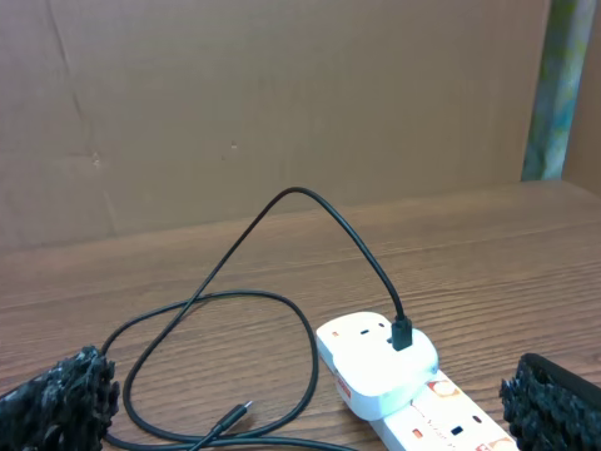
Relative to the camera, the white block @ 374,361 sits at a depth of 10.6 inches.
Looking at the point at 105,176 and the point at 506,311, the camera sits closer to the point at 506,311.
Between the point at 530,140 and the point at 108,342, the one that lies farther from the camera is the point at 530,140.
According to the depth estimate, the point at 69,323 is 16.9 inches from the camera.
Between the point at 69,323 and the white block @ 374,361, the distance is 13.0 inches.
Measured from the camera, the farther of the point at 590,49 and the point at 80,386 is the point at 590,49.
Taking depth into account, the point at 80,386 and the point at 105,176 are 22.2 inches apart.
